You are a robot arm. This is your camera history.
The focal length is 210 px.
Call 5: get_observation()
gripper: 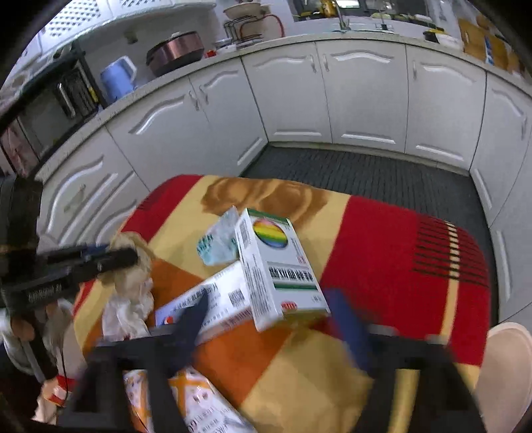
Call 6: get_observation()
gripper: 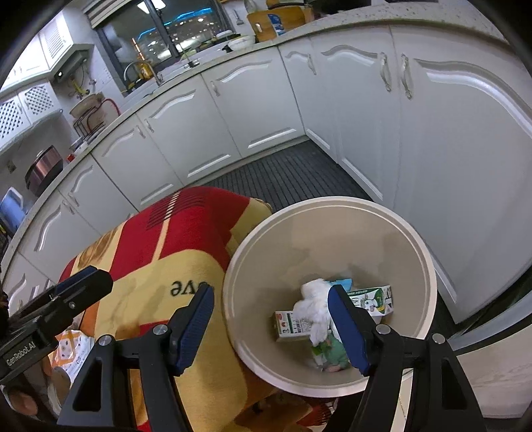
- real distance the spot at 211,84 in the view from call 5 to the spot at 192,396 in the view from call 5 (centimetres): 110.8
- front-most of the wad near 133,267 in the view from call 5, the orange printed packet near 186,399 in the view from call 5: orange printed packet
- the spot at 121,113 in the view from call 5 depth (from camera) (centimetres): 47.4
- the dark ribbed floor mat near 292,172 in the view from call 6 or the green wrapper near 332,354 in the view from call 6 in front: green wrapper
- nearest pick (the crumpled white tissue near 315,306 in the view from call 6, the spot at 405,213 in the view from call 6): crumpled white tissue near 315,306 in the view from call 6
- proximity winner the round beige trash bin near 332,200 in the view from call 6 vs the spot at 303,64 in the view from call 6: round beige trash bin near 332,200 in the view from call 6
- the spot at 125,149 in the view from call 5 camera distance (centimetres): 53.9
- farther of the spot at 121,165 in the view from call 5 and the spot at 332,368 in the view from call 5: spot at 121,165 in the view from call 5
